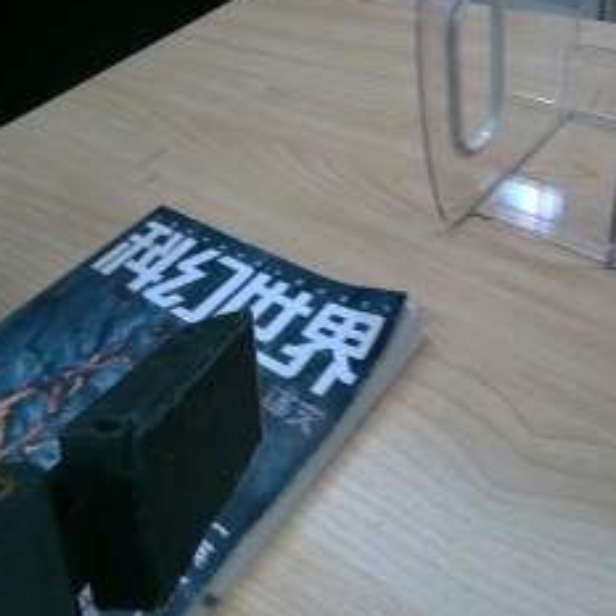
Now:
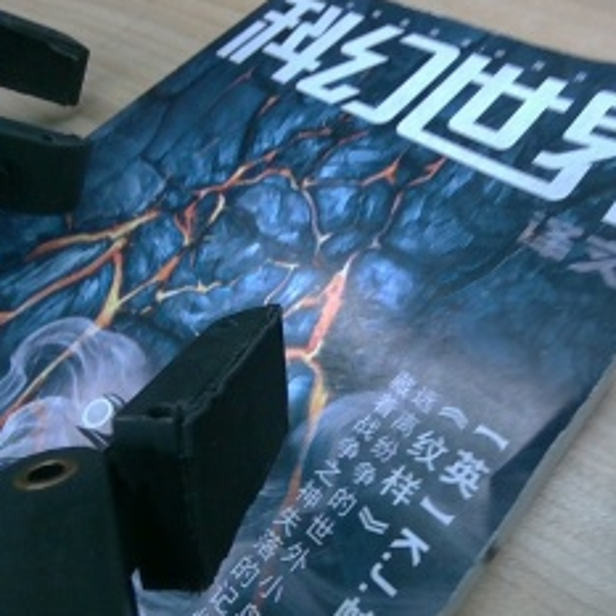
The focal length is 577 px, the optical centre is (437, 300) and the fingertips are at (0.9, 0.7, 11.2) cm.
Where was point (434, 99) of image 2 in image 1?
[231, 305]
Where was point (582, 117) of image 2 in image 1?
[315, 321]
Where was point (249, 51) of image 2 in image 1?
[115, 265]
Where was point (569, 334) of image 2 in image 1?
[274, 464]
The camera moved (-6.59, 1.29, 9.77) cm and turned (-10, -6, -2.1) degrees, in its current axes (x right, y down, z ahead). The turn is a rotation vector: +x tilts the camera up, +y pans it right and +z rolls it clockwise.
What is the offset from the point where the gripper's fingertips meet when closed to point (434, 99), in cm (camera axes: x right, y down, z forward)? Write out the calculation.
Match in image 1: (231, 305)
Lens distortion: small
Corrected for the turn = (231, 305) rotated by (10, 6, 2.1) degrees = (296, 198)
Disparity in x = 296 − 434 = -138 px
Pixels from centre = 296 − 437 = -141 px
Depth = (focal length × move right − pixels from centre × move ahead) / disparity = (577 × (-6.59) − (-141) × 9.77) / (-138) = (-3802.43 − (-1377.57)) / (-138) = -2424.86 / (-138) = 17.6 cm
Right of the camera = (x − centre x) × depth / focal length = (434 − 437) × 17.6 / 577 = -0.1 cm
Down from the camera = (y − centre y) × depth / focal length = (99 − 300) × 17.6 / 577 = -6.1 cm
From the fingertips = (right, down, depth) − fingertips = (-0.1, -6.1, 17.6) − (0.9, 0.7, 11.2) = (-1.0, -6.8, 6.4) cm
Would closing now pinch that exact spot? no
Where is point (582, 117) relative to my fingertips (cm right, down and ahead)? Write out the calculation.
Match in image 1: (315, 321)
Lens distortion: small
Corrected for the turn = (315, 321) rotated by (10, 6, 2.1) degrees = (377, 217)
Disparity in x = 377 − 582 = -205 px
Pixels from centre = 377 − 437 = -60 px
Depth = (focal length × move right − pixels from centre × move ahead) / disparity = (577 × (-6.59) − (-60) × 9.77) / (-205) = (-3802.43 − (-586.2)) / (-205) = -3216.23 / (-205) = 15.7 cm
Right of the camera = (x − centre x) × depth / focal length = (582 − 437) × 15.7 / 577 = 3.9 cm
Down from the camera = (y − centre y) × depth / focal length = (117 − 300) × 15.7 / 577 = -5.0 cm
From the fingertips = (right, down, depth) − fingertips = (3.9, -5.0, 15.7) − (0.9, 0.7, 11.2) = (3.0, -5.7, 4.5) cm
Would closing now pinch that exact spot? no
